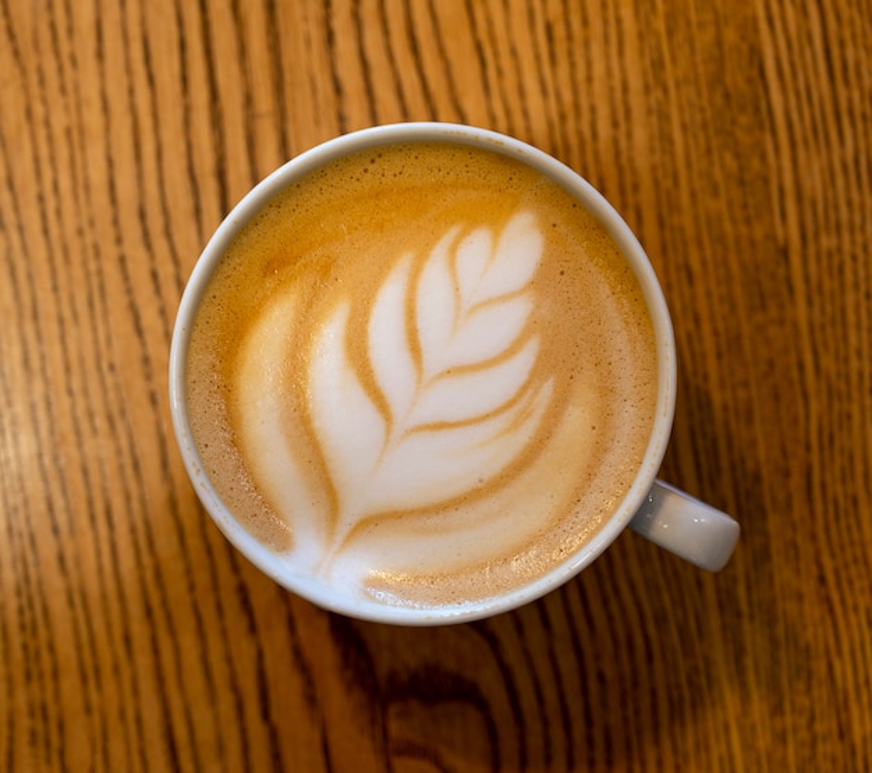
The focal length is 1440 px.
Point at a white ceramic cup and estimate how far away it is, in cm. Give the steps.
Position in the image: (634, 511)
Opposite edges: (208, 248), (730, 553)
Apparent span = sqrt((730 - 208)^2 + (553 - 248)^2) = 605 px
True span ≈ 11.5 cm
Distance = focal length * true span / apparent span = 1440 * 11.5 / 605 = 27.4 cm
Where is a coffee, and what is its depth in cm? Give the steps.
Position in the image: (421, 375)
Opposite edges: (187, 392), (655, 358)
Apparent span = sqrt((655 - 187)^2 + (392 - 358)^2) = 469 px
True span ≈ 9.1 cm
Distance = focal length * true span / apparent span = 1440 * 9.1 / 469 = 27.9 cm
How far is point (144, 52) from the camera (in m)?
0.30
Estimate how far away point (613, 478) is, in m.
0.28
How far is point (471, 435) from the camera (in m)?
0.28
